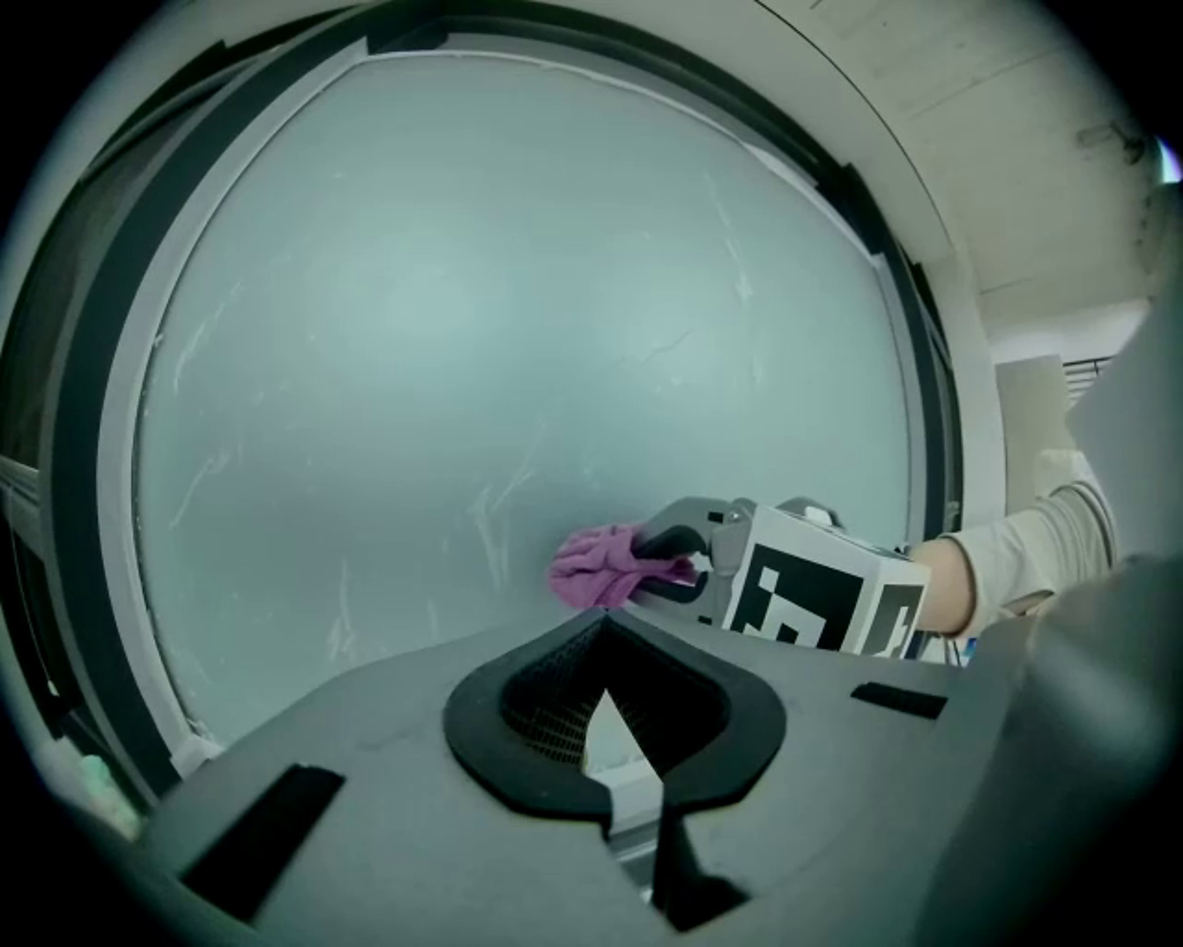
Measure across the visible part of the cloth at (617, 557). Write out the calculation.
True size ≈ 5.8 cm
Edges: (609, 526), (627, 597)
Size in the image = √((627 − 609)² + (597 − 526)²) = 73 px
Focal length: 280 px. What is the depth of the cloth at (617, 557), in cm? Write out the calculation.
Depth = focal length × true size / size in the image = 280 × 5.8 / 73 = 22.2 cm
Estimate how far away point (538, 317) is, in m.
0.240
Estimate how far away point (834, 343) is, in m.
0.420
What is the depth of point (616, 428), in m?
0.264
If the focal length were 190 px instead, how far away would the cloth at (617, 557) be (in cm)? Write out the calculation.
Depth = focal length × true size / size in the image = 190 × 5.8 / 73 = 15.1 cm
